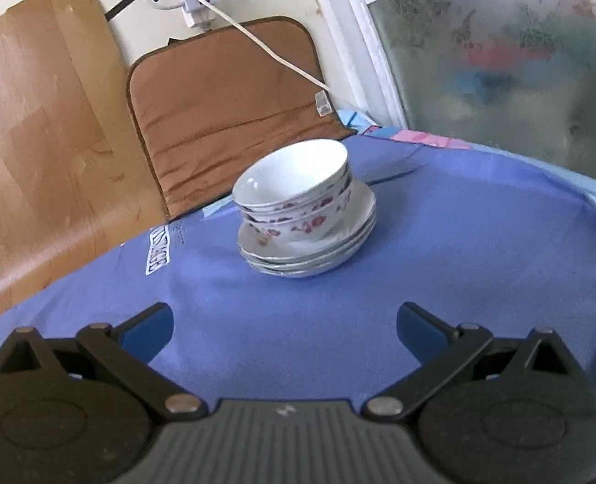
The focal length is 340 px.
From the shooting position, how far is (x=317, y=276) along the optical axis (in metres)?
0.255

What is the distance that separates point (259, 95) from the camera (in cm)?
59.7

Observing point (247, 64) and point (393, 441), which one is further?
point (247, 64)

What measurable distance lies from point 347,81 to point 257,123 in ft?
0.739

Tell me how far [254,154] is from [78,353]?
1.894 ft

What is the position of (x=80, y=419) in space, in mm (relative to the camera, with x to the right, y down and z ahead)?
(-38, 33, 46)

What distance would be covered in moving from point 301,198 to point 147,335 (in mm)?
140

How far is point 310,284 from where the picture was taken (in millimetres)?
249

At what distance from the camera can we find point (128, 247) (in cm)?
50.9

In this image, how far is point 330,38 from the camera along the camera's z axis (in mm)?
626

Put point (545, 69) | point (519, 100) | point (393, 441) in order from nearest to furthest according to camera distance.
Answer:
point (393, 441) → point (545, 69) → point (519, 100)

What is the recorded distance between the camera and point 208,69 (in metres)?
0.547

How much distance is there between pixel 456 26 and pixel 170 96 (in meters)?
0.497

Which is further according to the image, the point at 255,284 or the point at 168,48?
the point at 168,48

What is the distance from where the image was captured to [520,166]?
9.71 inches

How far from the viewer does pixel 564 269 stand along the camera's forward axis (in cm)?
16.2

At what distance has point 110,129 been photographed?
53.4 centimetres

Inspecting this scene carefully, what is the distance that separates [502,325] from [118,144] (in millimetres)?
632

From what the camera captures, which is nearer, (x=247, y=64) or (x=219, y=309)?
(x=219, y=309)

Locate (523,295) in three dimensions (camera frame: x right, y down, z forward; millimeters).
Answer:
(132, 33, 166)

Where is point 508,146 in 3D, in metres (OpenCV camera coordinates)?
(0.342, -0.149, 0.460)

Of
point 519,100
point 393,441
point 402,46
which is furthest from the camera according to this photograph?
point 402,46

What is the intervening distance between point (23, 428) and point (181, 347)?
20.7 centimetres
